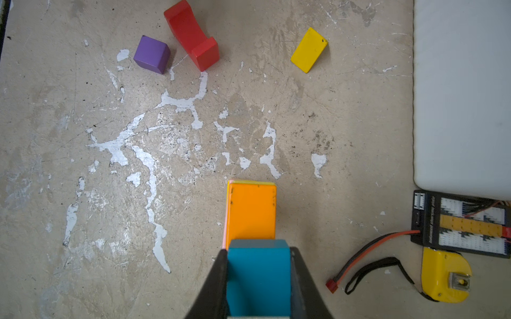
distance left right from fingers to the purple cube at pixel column 151, row 57?
Answer:
left by 11.6 cm
Measure the gap from the fingertips to the orange block at pixel column 251, row 207.
Answer:
2.5 cm
Relative to the claw's center line in the wrist camera, how far up or down is the purple cube at pixel column 151, row 57?
Answer:
up by 9.2 cm
tcp to the purple cube at pixel column 151, row 57 along the approach axis, how far
Answer:
17.4 cm
